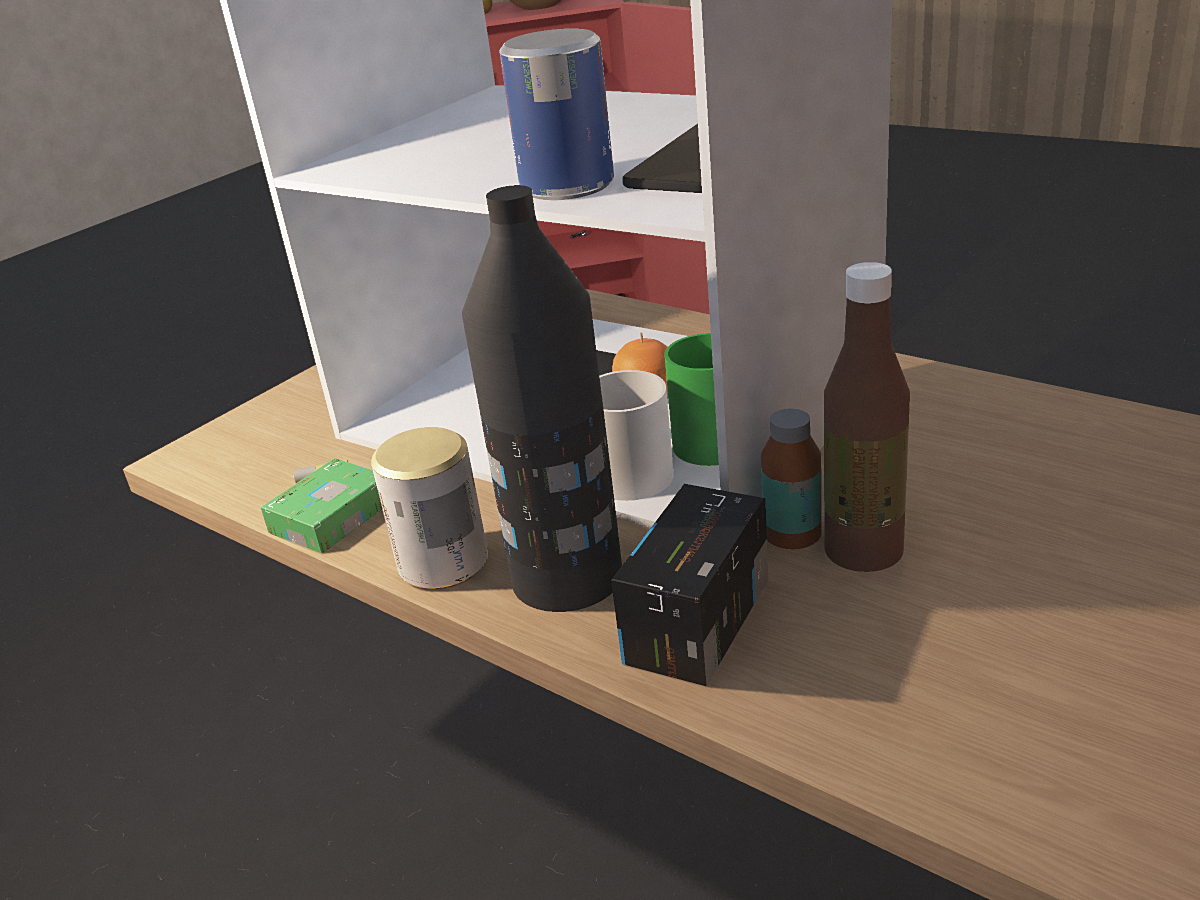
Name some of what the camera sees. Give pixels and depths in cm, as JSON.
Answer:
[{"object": "can", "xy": [430, 507], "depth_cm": 84.5}, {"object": "mug", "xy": [637, 433], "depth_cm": 92.1}]

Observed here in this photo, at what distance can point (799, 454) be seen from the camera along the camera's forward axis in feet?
2.771

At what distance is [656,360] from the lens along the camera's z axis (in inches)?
41.99

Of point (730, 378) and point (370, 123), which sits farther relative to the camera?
point (370, 123)

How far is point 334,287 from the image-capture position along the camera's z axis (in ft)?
3.494

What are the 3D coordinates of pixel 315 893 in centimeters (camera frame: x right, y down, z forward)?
(-35.3, 55.1, 139.6)

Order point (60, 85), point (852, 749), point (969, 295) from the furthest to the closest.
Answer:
point (60, 85), point (969, 295), point (852, 749)

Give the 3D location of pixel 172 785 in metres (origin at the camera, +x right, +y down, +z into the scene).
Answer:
(-0.600, 0.471, 1.579)

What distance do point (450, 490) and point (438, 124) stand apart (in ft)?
1.366

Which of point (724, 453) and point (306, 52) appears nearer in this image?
point (724, 453)

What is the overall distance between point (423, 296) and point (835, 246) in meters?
0.447

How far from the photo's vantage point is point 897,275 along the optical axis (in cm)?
281.0

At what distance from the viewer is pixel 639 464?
0.936 m

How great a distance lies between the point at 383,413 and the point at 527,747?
2.089 ft

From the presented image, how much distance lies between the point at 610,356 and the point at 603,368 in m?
0.027

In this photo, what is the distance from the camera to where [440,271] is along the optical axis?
1185 millimetres

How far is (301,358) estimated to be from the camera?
2765 mm

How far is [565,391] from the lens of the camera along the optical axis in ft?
2.484
